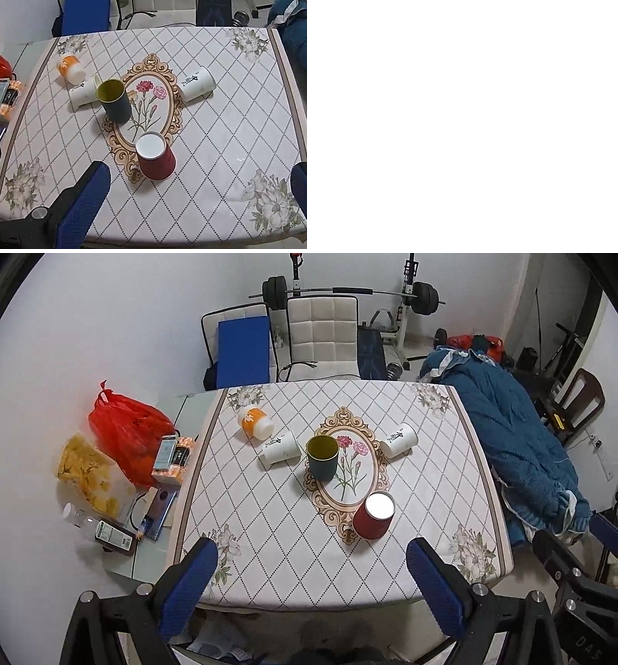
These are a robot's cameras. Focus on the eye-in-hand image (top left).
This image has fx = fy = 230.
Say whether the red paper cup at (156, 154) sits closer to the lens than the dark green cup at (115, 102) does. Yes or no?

yes

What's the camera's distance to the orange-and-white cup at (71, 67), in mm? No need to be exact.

approximately 670 mm

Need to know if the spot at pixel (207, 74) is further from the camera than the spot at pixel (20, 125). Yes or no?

no

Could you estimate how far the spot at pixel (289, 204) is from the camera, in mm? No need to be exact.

approximately 446 mm

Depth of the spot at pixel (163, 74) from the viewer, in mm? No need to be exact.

approximately 686 mm

